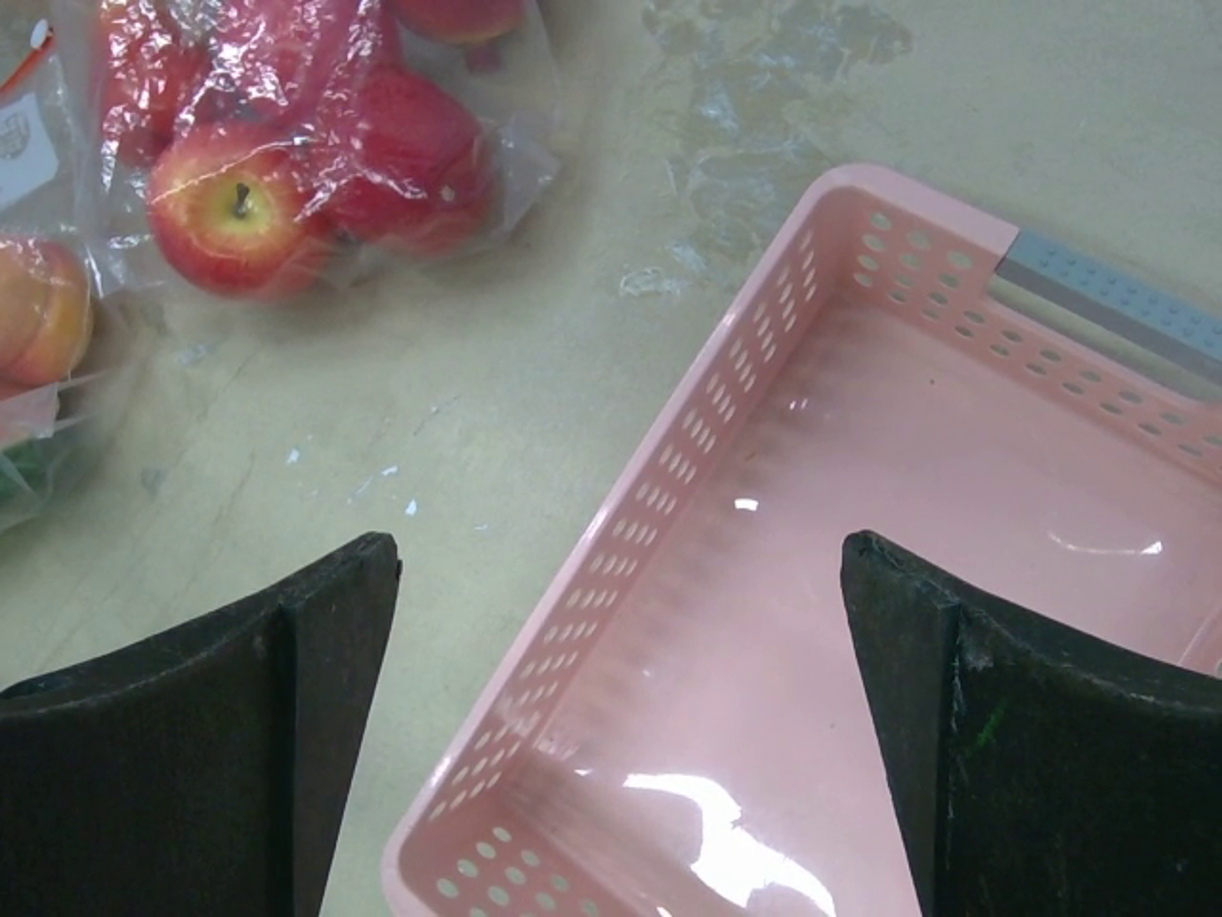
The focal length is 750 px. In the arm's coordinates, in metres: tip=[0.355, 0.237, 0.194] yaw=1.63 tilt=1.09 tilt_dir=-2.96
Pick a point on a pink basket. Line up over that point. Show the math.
Pink basket: at (663, 755)
Spot straight below the gripper: (718, 579)
Error right in the image ≈ -0.025 m
Error up in the image ≈ -0.073 m
Image right, in the arm's axes = (cos(yaw), sin(yaw)) = (cos(1.63), sin(1.63)) = (-0.059, 0.998)
Image up, in the arm's axes = (-sin(yaw), cos(yaw)) = (-0.998, -0.059)
Move = error right × image right + error up × image up = -0.025 × (-0.059, 0.998) + (-0.073) × (-0.998, -0.059) = (0.074, -0.021) m
New position = tip + move = (0.355, 0.237) + (0.074, -0.021) = (0.429, 0.216) m
Length of the move = √(0.074² + (-0.021)²) = 0.077 m
Lined up already (within 0.02 m)? 0.077 ≥ 0.02, so no
